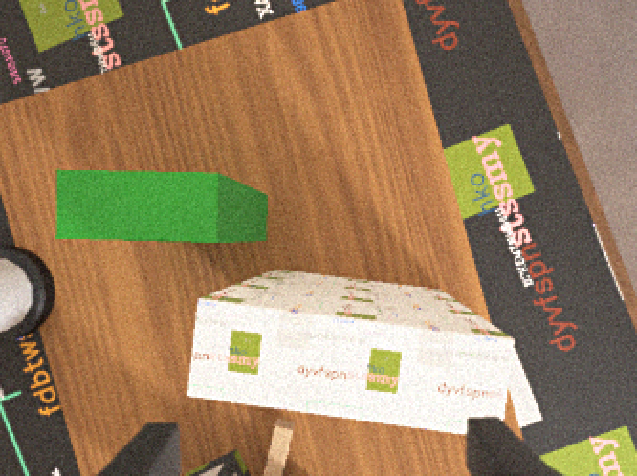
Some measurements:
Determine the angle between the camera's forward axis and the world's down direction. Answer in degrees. 5
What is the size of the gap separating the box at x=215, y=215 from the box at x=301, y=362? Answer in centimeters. 2.8
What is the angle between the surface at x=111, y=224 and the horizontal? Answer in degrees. 0
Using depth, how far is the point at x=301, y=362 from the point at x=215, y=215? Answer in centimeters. 11.6
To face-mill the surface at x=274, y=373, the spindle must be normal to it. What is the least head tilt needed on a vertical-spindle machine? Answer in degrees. 0
